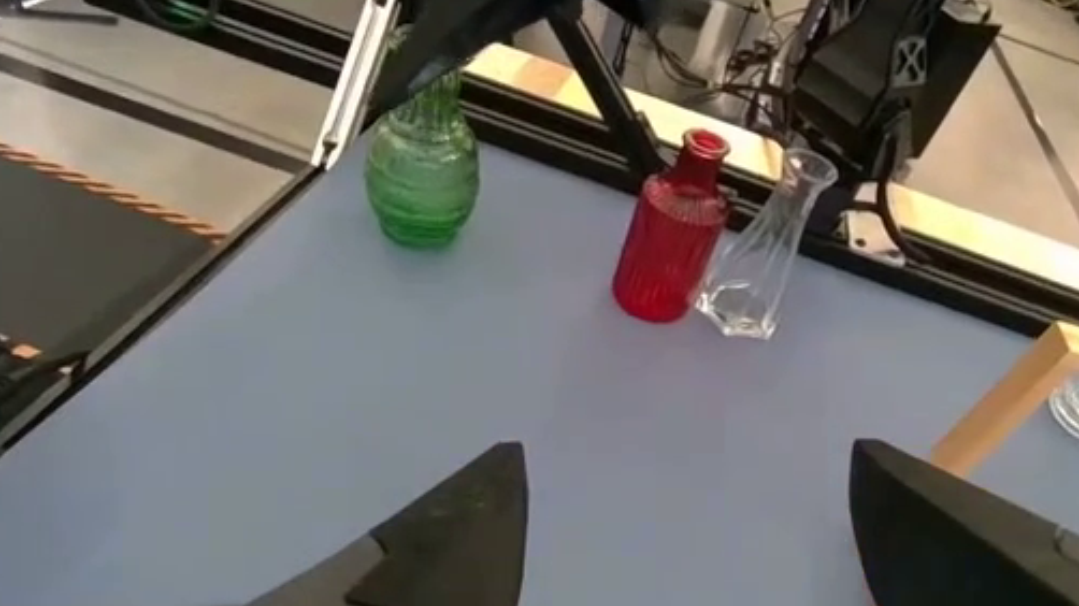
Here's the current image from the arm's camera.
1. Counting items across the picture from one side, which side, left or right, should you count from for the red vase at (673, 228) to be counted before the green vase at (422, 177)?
right
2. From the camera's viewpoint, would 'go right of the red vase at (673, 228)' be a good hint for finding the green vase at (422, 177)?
no
